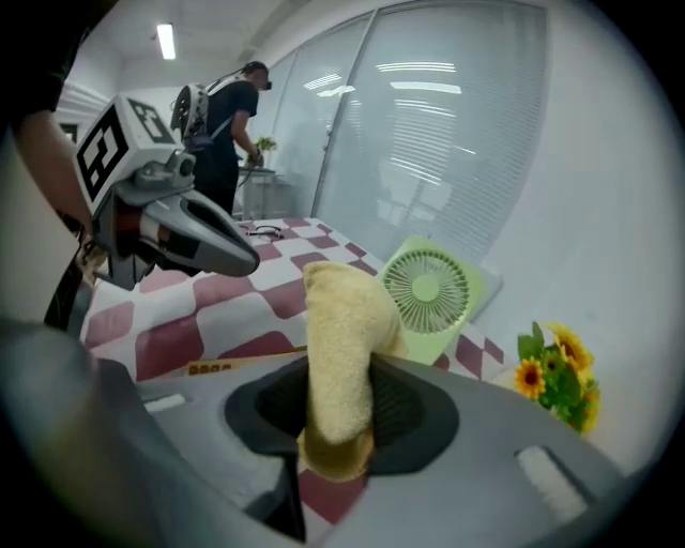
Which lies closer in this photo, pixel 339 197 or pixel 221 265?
pixel 221 265

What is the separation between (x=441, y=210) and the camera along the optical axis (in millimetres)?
599

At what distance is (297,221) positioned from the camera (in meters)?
0.49

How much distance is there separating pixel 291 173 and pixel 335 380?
1610 millimetres

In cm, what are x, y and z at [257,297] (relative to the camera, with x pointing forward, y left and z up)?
(21.3, 12.2, -3.5)

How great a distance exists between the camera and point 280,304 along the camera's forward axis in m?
0.22

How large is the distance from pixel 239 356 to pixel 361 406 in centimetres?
13.4

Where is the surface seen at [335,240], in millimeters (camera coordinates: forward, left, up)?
(447, 22, 91)

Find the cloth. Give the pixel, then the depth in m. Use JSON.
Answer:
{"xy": [344, 352], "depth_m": 0.090}

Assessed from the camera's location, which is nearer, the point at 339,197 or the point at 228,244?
the point at 228,244

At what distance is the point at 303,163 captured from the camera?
3.765ft

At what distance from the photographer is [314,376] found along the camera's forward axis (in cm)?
8.6

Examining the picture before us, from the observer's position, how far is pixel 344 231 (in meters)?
1.01

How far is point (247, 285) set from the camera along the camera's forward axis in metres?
0.22

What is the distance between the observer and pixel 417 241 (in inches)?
8.65

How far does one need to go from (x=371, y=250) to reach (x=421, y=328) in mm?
740

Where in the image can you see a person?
(222, 125)

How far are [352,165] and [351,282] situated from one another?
981mm

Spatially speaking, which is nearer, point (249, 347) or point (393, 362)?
point (393, 362)
